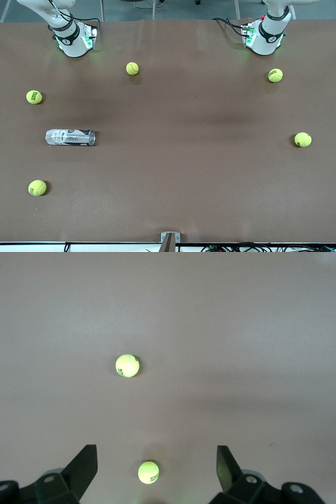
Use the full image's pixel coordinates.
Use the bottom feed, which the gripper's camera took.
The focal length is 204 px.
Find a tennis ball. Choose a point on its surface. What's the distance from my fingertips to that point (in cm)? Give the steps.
Where the fingertips would meet: pixel (156, 457), depth ≈ 16.4 cm
Tennis ball: pixel (148, 472), depth ≈ 65.0 cm
Forward = object depth − fingertip depth = 65.0 − 16.4 = 48.6 cm
Right of the fingertips ≈ -5.6 cm
Down from the fingertips ≈ 23.5 cm
Distance = √(forward² + right² + down²) = √(48.6² + (-5.6)² + 23.5²) = 54.3 cm
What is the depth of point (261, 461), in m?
0.702
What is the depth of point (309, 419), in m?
0.679
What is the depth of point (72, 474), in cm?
11.9
